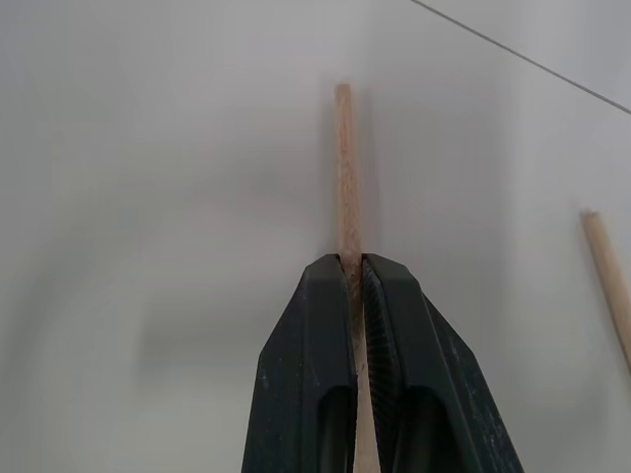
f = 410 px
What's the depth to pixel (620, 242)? 11.6cm
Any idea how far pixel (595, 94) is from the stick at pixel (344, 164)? 8.7cm
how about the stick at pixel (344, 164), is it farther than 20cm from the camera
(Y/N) N
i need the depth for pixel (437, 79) 12.1cm
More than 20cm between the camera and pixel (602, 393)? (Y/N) N
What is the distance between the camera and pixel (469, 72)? 12.3cm
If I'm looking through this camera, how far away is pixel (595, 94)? 12.6cm
